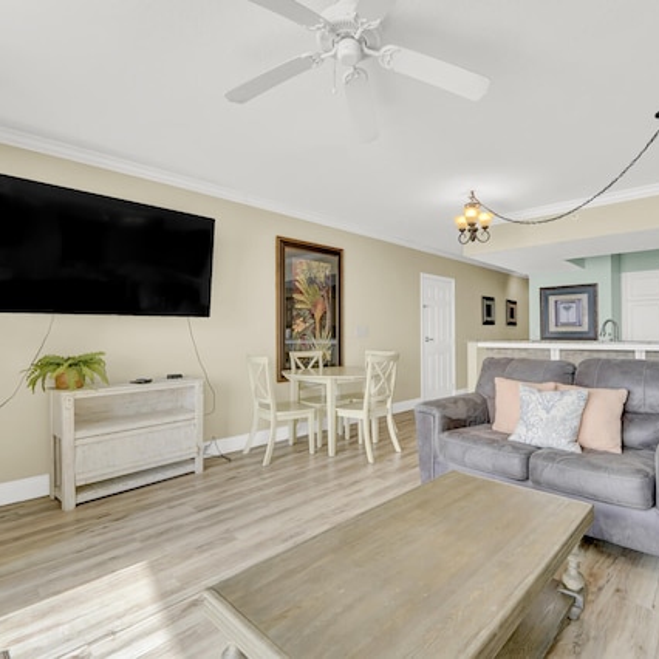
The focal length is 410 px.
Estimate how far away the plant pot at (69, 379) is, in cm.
273.2
